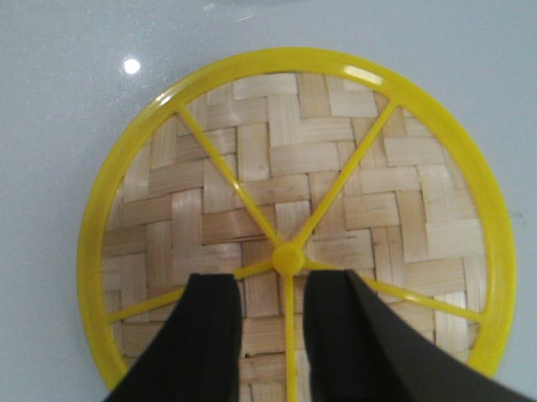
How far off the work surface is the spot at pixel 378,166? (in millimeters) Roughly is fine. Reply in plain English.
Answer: Its height is 31 mm.
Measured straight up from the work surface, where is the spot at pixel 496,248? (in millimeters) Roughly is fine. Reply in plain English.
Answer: It's 22 mm up.
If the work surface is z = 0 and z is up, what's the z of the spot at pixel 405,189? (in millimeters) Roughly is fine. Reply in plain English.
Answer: Its height is 30 mm.
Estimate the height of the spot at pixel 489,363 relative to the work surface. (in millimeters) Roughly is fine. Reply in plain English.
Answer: Its height is 20 mm.
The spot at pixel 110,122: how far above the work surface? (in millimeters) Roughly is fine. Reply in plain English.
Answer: Its height is 0 mm.
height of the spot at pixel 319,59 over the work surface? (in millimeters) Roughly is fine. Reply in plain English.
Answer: Its height is 21 mm.
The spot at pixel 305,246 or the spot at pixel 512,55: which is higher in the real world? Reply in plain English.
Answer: It's the spot at pixel 305,246.
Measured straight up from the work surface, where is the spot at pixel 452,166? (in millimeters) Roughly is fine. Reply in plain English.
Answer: Its height is 23 mm.
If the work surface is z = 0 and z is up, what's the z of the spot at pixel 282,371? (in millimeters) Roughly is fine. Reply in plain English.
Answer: It's 35 mm up.
